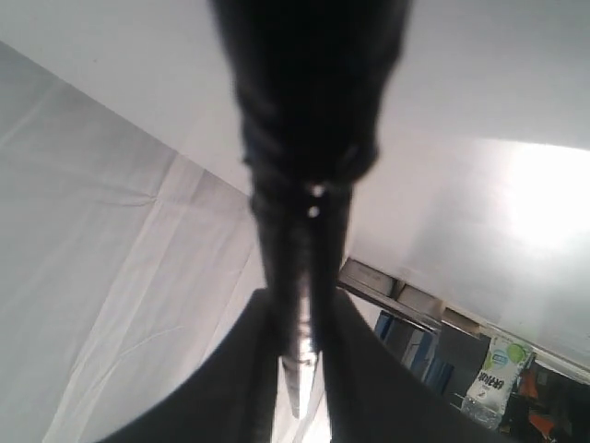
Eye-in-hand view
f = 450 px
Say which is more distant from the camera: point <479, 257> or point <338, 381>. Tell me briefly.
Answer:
I'd go with point <479, 257>.
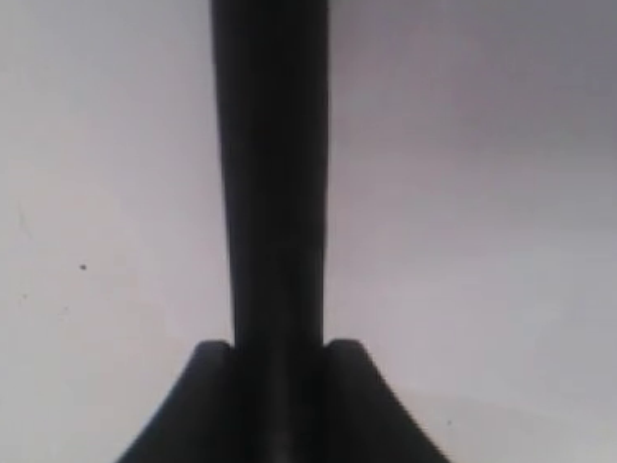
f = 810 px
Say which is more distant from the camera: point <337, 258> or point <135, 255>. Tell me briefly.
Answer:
I'd go with point <135, 255>.
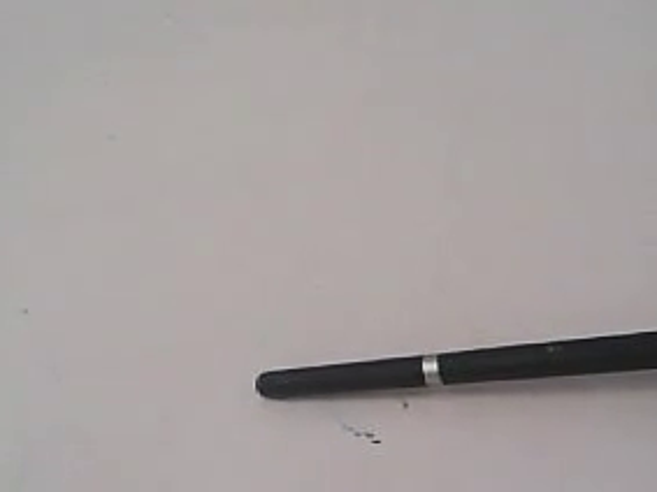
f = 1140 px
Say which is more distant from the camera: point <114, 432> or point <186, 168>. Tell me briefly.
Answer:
I'd go with point <186, 168>.
